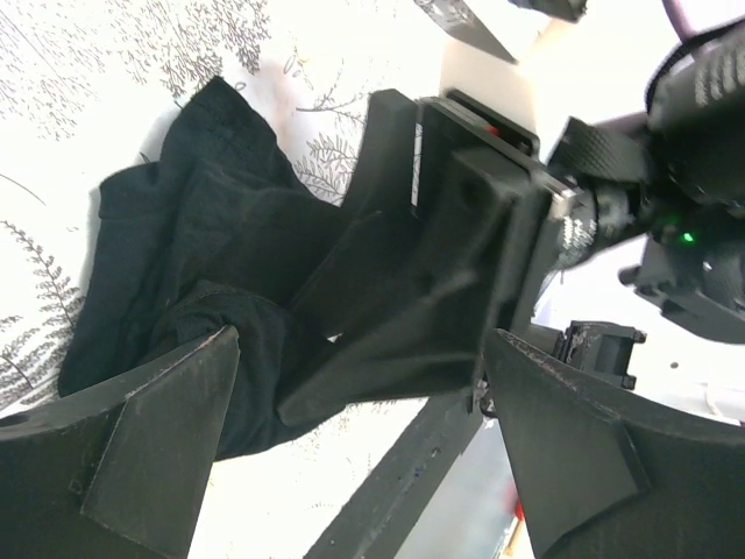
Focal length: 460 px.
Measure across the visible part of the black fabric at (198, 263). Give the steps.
Real size ≈ 7.5 cm
Opposite edges: (98, 242), (300, 286)
Apparent size = √((300 − 98)² + (286 − 242)²) = 207 px
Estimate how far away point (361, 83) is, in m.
0.233
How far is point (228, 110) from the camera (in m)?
0.145
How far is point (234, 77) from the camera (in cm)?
17.0
